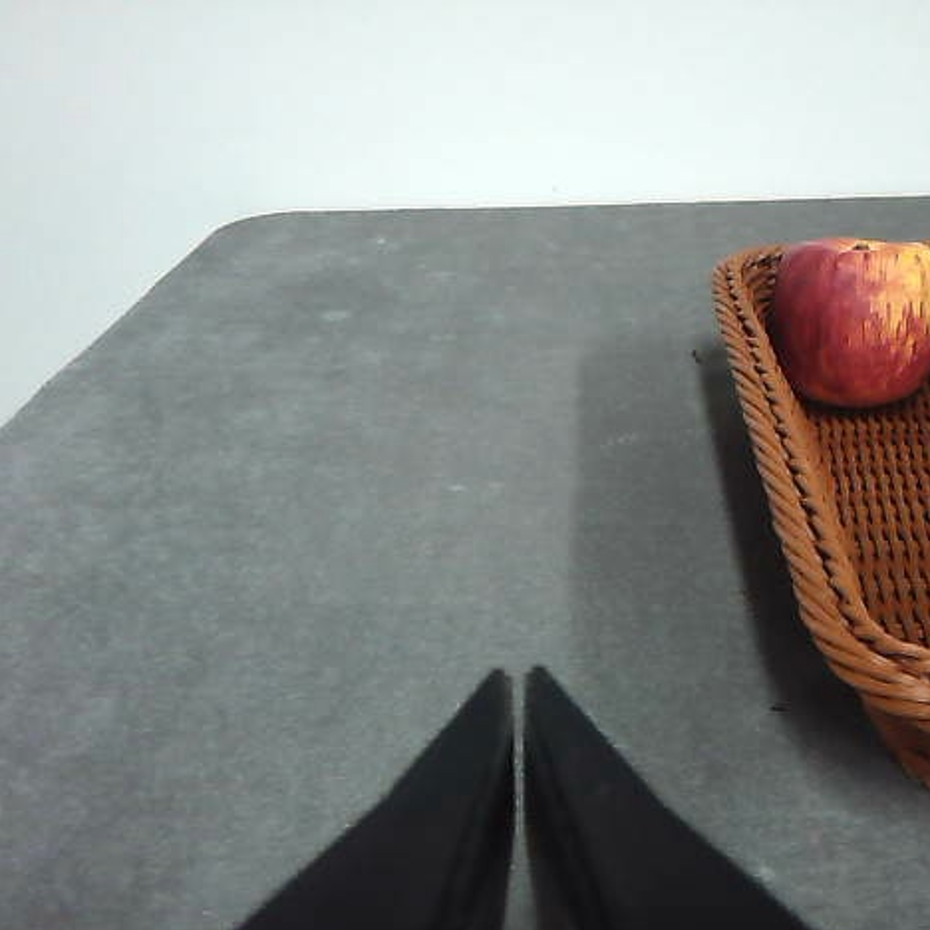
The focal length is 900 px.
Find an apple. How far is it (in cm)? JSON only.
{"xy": [855, 322], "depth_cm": 36.0}
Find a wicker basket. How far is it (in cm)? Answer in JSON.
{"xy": [883, 495], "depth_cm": 34.2}
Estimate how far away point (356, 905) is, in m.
0.072
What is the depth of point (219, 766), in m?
0.260
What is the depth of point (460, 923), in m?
0.081
